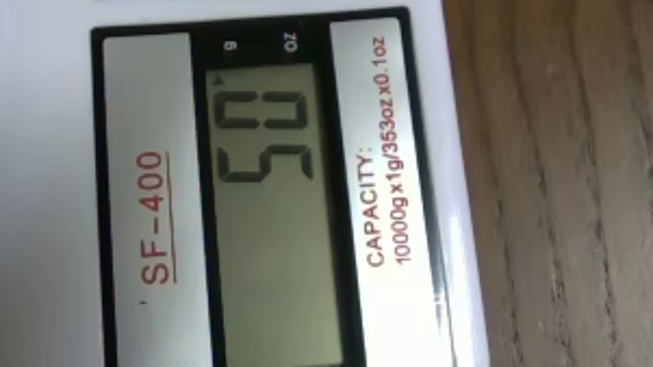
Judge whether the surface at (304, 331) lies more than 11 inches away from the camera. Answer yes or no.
No
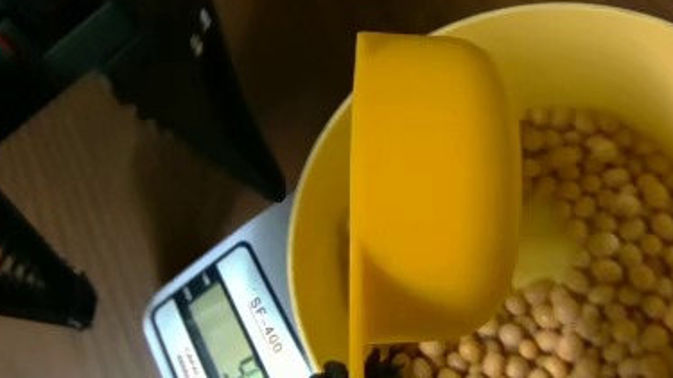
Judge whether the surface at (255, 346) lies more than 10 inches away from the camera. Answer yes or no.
No
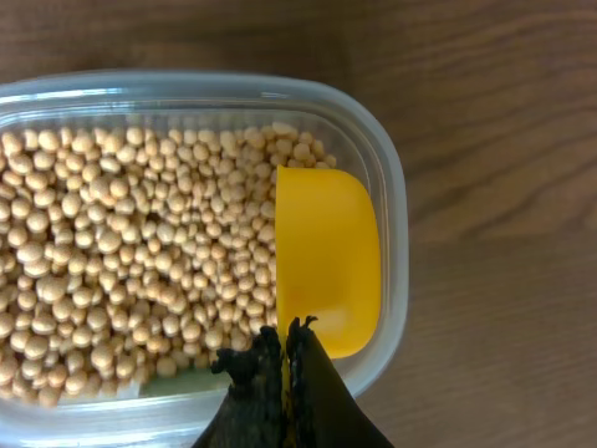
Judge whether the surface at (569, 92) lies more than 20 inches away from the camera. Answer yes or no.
No
